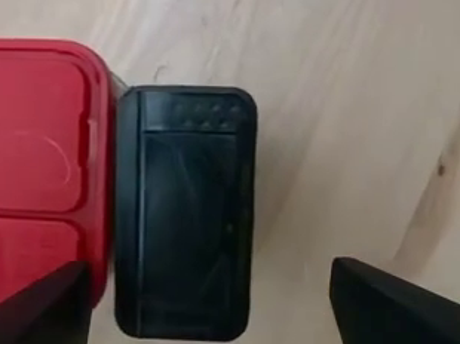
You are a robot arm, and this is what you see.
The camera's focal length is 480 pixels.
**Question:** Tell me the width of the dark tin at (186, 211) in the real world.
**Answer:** About 0.029 metres

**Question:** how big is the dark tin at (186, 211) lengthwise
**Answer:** About 0.055 metres

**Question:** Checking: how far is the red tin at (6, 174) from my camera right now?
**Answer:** About 0.105 metres

